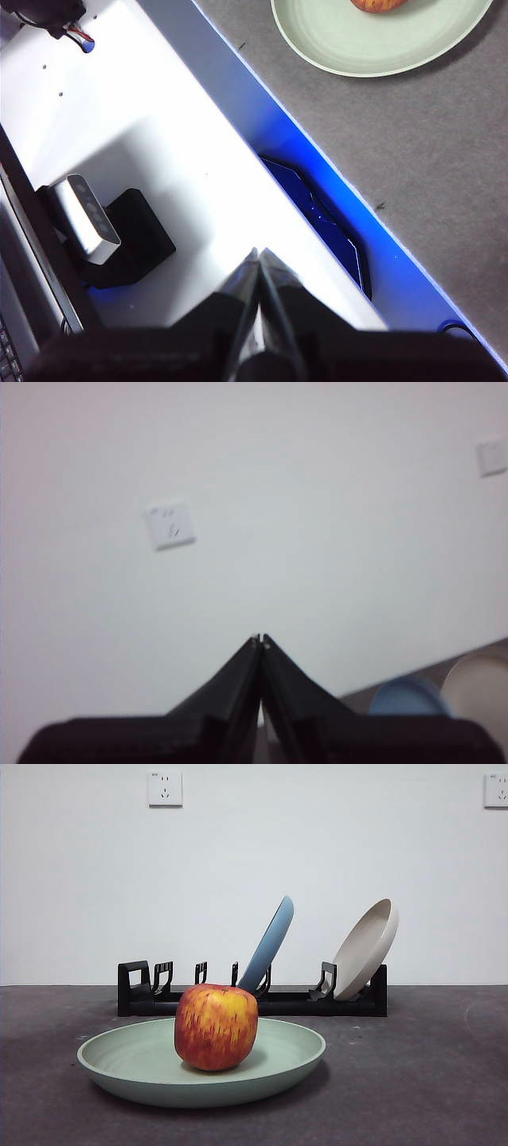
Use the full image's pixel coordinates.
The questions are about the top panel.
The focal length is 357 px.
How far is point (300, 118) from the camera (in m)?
0.35
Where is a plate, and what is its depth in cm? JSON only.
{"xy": [349, 44], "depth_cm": 34.3}
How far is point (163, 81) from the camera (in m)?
0.40
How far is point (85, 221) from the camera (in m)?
0.28
